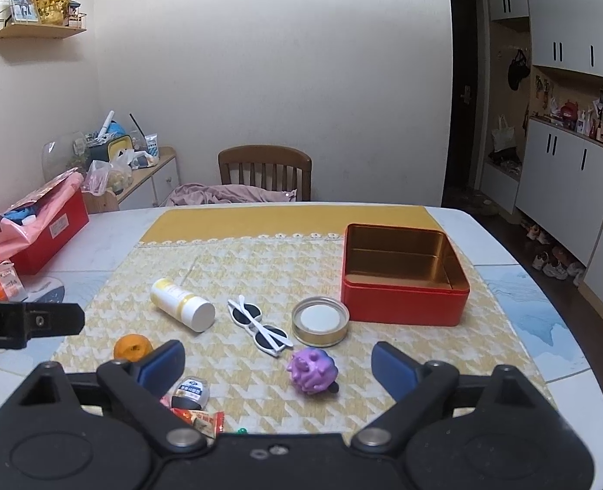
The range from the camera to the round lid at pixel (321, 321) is 16 inches.
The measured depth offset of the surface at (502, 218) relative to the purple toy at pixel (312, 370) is 89 inches.
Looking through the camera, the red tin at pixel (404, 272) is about 22 inches away.
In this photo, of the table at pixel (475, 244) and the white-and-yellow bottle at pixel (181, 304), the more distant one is the table.
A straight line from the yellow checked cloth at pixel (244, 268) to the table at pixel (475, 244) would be 20 inches long.
